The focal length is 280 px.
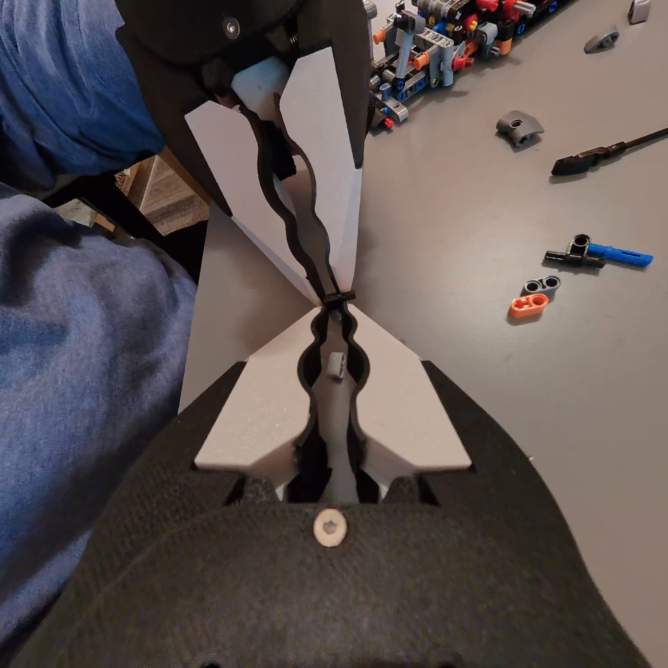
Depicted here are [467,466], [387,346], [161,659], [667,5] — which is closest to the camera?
[161,659]

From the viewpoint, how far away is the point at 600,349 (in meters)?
0.126

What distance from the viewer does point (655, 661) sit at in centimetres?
9.1

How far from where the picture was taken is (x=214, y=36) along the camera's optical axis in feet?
0.331

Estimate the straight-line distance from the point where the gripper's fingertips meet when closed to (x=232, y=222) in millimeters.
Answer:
168

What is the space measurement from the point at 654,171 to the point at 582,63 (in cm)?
10.0

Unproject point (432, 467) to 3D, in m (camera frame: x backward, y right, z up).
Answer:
(-0.063, 0.022, -0.030)

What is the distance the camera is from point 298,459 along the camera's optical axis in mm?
71

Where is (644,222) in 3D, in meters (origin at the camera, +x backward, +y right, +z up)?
(-0.137, 0.152, 0.055)

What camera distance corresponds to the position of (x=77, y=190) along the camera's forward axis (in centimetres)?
37.6

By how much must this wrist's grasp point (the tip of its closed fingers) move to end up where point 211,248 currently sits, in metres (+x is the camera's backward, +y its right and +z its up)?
(-0.103, -0.112, 0.063)

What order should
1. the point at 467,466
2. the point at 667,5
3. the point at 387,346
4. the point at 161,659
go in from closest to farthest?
the point at 161,659, the point at 467,466, the point at 387,346, the point at 667,5

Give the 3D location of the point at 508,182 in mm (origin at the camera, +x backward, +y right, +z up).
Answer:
(-172, 107, 93)

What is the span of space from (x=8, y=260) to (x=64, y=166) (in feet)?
0.478

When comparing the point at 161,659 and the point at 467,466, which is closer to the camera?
the point at 161,659

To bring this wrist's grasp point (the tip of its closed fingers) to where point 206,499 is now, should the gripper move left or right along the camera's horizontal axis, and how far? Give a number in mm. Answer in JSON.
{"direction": "left", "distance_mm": 26}

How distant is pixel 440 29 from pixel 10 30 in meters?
0.313

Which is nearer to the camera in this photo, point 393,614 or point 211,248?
point 393,614

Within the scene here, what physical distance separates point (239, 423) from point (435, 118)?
0.833 ft

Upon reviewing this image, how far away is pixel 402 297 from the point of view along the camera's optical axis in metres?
0.170

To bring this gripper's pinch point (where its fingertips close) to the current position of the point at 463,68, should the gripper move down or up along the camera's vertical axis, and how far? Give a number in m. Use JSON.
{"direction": "up", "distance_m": 0.176}

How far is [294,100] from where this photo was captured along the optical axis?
0.111 meters

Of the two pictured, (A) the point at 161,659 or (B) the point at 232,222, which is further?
(B) the point at 232,222

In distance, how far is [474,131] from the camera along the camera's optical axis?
7.66 inches

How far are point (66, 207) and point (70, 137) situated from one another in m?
2.210

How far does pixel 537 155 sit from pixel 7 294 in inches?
13.71

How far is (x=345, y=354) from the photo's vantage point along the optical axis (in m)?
0.170
